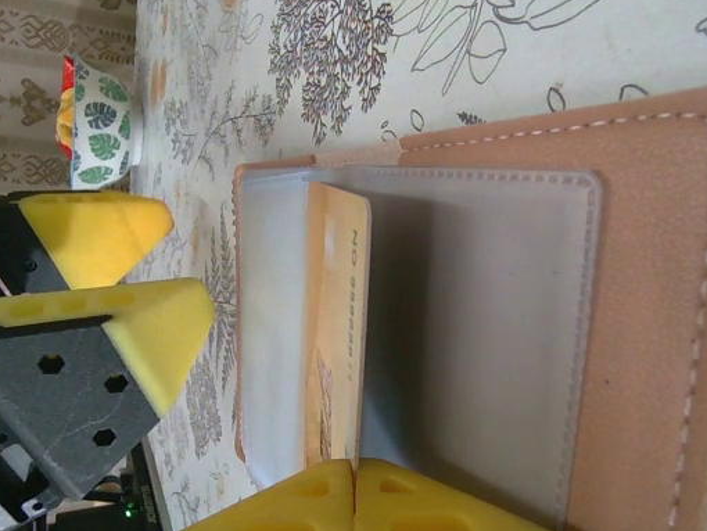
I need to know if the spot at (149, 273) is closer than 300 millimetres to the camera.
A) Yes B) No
B)
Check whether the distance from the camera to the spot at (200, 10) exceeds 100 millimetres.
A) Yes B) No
A)
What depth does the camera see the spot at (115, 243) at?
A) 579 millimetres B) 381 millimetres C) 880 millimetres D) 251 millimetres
D)
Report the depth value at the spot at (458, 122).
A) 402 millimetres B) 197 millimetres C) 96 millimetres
C)
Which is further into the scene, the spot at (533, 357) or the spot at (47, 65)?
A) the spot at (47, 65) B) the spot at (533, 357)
A)
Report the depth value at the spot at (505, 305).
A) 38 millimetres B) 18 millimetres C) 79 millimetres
C)
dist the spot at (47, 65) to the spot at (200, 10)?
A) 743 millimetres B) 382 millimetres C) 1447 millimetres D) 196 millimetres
B)
